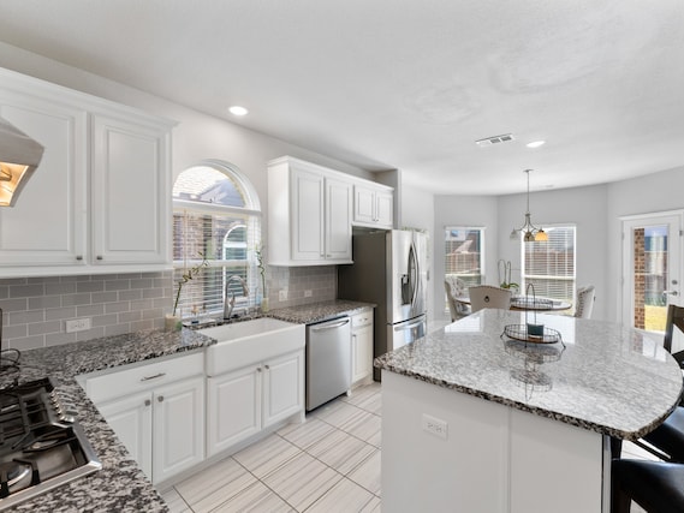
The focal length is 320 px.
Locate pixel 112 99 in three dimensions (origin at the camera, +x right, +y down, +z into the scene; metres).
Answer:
(-1.64, -1.12, 2.28)

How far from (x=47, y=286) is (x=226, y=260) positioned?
131cm

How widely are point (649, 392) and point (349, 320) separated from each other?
2.39 meters

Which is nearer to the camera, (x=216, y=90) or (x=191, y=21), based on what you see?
(x=191, y=21)

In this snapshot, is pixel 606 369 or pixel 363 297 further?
pixel 363 297

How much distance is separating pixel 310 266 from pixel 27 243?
8.06 ft

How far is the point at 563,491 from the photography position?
1121mm

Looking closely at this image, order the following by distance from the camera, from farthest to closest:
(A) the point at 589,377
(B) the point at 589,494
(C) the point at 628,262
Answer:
(C) the point at 628,262 → (A) the point at 589,377 → (B) the point at 589,494

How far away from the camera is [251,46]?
188 cm

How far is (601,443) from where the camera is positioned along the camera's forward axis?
105 centimetres

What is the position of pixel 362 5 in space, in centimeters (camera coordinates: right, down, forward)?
(10, -122, 157)

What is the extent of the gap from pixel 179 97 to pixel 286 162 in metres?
1.02

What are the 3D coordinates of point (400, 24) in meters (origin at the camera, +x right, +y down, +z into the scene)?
(0.31, -1.22, 1.70)

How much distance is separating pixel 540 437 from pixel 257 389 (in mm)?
1922

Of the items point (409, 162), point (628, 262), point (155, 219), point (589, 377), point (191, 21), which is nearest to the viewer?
point (589, 377)

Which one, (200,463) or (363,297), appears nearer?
(200,463)

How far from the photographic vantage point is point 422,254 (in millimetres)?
4336

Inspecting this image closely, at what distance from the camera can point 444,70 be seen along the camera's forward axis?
6.94 ft

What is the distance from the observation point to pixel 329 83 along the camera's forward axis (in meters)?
2.28

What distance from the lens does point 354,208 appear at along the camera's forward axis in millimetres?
3917

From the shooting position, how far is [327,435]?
107 inches

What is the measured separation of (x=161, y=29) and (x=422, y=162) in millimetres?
3279

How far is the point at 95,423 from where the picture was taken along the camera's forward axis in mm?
1068
